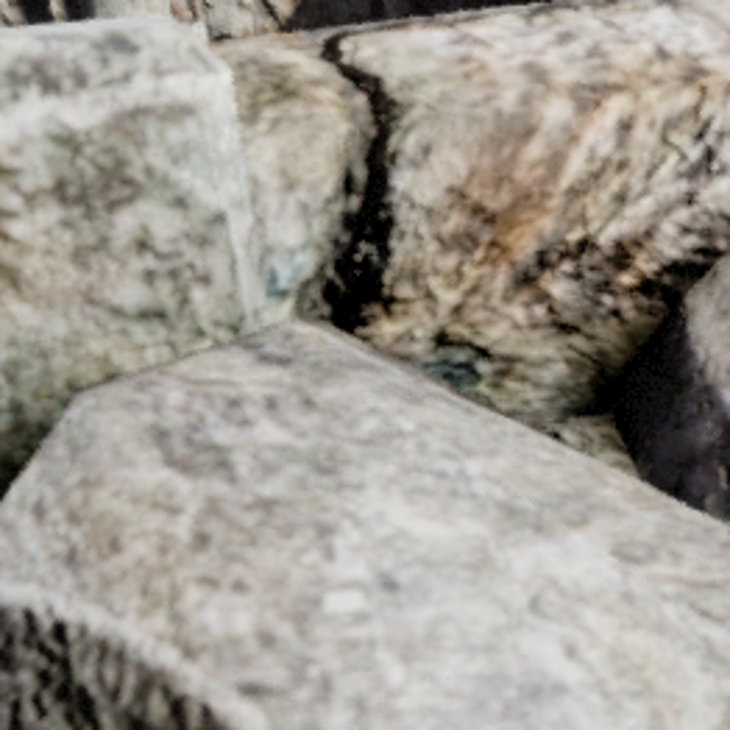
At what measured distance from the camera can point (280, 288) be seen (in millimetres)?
634

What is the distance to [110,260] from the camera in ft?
1.80

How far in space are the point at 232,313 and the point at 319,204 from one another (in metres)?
0.10

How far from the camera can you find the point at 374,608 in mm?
363

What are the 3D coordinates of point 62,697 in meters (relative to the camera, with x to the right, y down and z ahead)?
(-0.13, 0.15, 0.37)

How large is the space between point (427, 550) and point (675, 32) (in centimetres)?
52

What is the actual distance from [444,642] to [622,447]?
372mm

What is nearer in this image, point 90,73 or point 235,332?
point 90,73

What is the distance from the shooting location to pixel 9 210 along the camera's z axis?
524mm

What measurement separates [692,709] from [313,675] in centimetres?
16

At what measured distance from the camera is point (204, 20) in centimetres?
859

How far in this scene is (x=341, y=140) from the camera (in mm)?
601

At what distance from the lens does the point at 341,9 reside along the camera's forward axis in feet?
29.1

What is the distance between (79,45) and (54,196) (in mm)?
85

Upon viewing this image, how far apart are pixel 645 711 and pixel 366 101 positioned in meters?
0.45

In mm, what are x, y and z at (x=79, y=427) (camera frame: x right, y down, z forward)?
(-146, 34, 448)

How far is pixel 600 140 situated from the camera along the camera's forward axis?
65 centimetres

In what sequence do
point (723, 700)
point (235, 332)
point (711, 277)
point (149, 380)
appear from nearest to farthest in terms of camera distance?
point (723, 700)
point (149, 380)
point (235, 332)
point (711, 277)

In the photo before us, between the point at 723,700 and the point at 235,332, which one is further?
the point at 235,332

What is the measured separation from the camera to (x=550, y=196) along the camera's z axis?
66 cm

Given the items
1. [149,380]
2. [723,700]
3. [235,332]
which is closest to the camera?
[723,700]

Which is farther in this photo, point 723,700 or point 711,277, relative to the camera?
point 711,277

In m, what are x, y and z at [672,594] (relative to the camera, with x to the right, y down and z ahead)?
(0.14, 0.11, 0.41)
